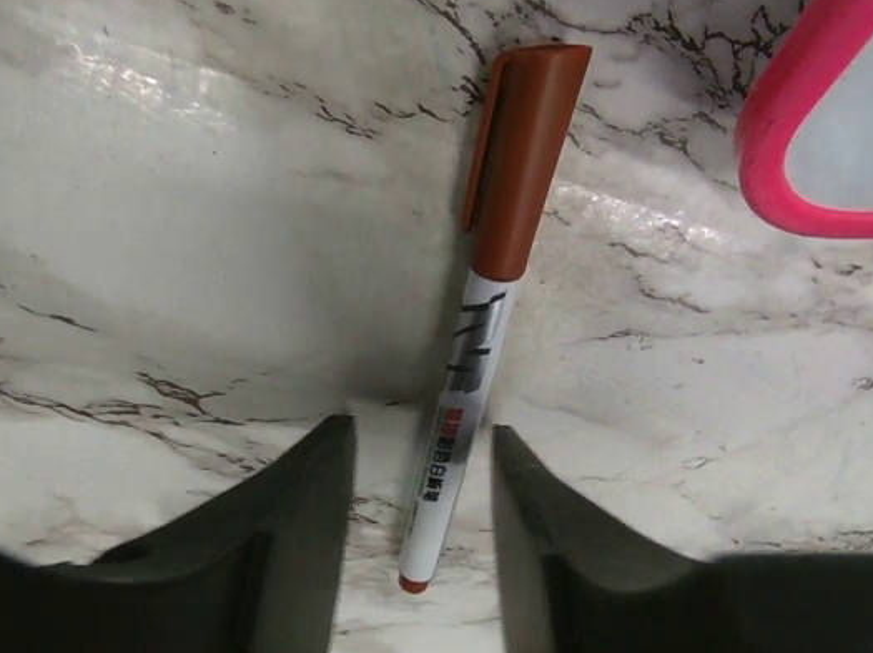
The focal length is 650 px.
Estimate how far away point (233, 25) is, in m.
0.103
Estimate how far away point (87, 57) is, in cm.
10.4
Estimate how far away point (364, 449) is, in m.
0.159
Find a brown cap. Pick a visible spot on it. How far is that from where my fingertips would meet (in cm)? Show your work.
Where the fingertips would meet: at (415, 440), depth ~ 14.9 cm
Brown cap: at (536, 80), depth ~ 10.2 cm
Forward = object depth - fingertip depth = 10.2 - 14.9 = -4.7 cm
Right of the fingertips ~ 2.1 cm
Down from the fingertips ~ -6.3 cm
Straight-line distance = sqrt(forward**2 + right**2 + down**2) = sqrt((-4.7)**2 + 2.1**2 + (-6.3)**2) = 8.1 cm
